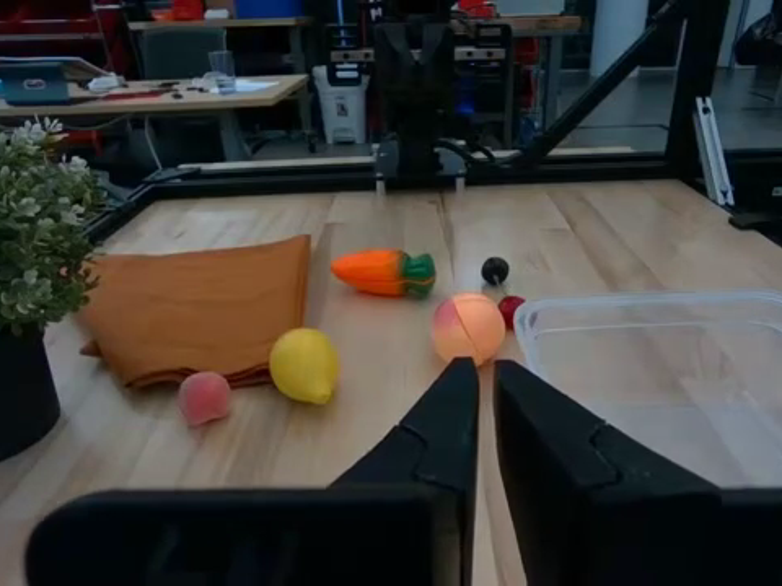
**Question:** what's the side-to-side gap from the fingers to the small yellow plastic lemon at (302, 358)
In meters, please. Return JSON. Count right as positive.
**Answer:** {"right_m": -0.095}

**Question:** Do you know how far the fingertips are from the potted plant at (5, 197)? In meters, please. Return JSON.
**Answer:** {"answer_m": 0.254}

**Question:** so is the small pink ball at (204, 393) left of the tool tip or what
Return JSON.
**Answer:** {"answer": true}

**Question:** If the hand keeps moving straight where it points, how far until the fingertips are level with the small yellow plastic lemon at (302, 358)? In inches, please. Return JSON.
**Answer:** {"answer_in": 7.8}

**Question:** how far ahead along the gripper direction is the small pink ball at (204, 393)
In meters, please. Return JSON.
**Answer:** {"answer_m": 0.187}

